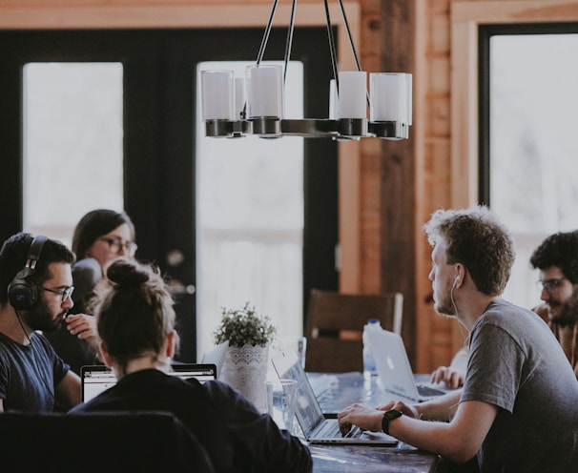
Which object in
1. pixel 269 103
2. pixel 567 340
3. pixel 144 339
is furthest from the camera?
pixel 567 340

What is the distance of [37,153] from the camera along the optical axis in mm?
4934

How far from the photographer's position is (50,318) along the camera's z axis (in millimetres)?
2648

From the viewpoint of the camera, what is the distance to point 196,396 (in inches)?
74.1

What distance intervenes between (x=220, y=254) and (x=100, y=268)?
1.33 m

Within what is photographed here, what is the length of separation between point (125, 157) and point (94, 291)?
156 centimetres

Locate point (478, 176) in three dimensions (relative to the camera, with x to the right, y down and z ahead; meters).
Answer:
(0.91, -0.29, 4.66)

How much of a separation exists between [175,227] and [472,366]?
277 centimetres

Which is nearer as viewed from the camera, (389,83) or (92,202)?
(389,83)

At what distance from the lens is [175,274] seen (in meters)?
4.84

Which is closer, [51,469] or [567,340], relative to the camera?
[51,469]

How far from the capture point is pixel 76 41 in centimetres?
484

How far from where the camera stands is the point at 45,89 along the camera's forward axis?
491cm

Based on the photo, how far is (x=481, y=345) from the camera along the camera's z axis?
230cm

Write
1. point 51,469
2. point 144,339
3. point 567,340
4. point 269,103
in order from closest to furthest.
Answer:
point 51,469, point 144,339, point 269,103, point 567,340

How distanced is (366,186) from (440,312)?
2141 millimetres

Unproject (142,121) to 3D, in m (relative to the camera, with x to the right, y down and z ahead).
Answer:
(-0.73, -0.57, 4.84)

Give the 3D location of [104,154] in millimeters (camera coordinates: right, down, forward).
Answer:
(-928, -415, 4902)

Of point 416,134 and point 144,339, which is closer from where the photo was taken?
point 144,339

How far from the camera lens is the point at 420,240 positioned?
15.0ft

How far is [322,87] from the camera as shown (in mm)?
4719

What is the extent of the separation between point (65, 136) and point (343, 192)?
1439mm

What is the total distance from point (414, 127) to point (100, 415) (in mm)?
3165
